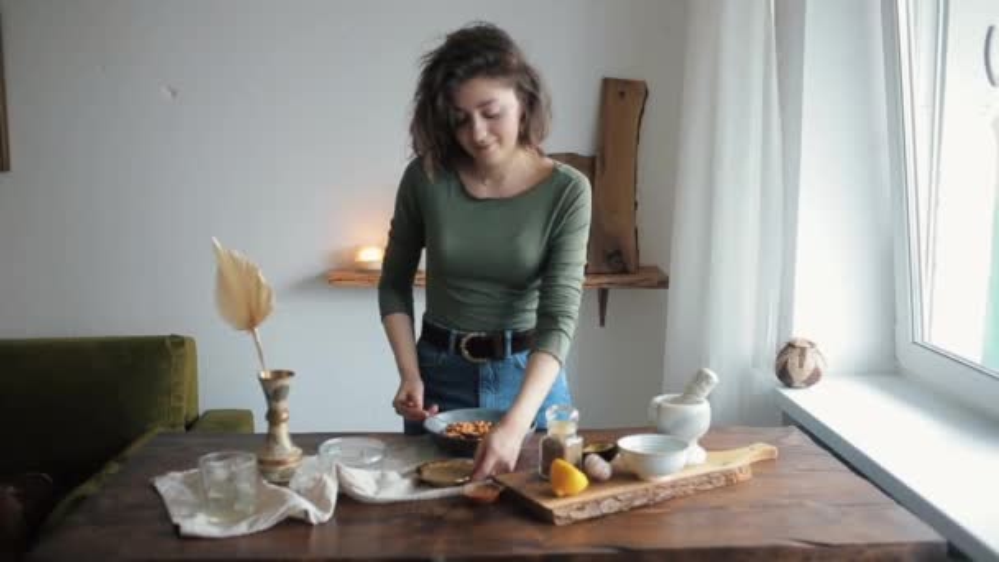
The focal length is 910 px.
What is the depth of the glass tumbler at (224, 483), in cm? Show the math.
Edges: (228, 450), (228, 523)
Physical span ≈ 11.4 cm
Apparent span = 523 - 450 = 73 px
Distance from the camera = focal length × physical span / apparent span = 910 × 11.4 / 73 = 142.1 cm
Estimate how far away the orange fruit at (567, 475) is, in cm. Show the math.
Edges: (549, 480), (589, 480)
Physical span ≈ 6.3 cm
Apparent span = 589 - 549 = 40 px
Distance from the camera = focal length × physical span / apparent span = 910 × 6.3 / 40 = 143.3 cm
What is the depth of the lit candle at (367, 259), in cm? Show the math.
Edges: (354, 258), (383, 258)
Physical span ≈ 9.4 cm
Apparent span = 383 - 354 = 29 px
Distance from the camera = focal length × physical span / apparent span = 910 × 9.4 / 29 = 295.0 cm
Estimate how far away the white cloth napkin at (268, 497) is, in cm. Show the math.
Edges: (165, 507), (338, 488)
Physical span ≈ 27.2 cm
Apparent span = √((338 - 165)² + (507 - 488)²) = 174 px
Distance from the camera = focal length × physical span / apparent span = 910 × 27.2 / 174 = 142.3 cm
